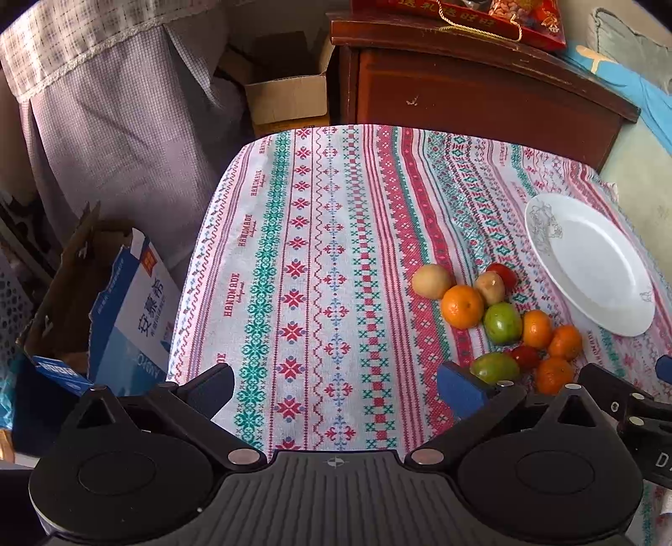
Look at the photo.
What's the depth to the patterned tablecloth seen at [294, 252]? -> About 26.1 centimeters
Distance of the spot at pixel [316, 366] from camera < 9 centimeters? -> No
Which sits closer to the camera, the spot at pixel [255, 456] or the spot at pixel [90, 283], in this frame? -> The spot at pixel [255, 456]
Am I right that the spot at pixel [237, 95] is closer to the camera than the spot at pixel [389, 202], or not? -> No
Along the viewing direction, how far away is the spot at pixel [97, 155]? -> About 31.3 centimeters
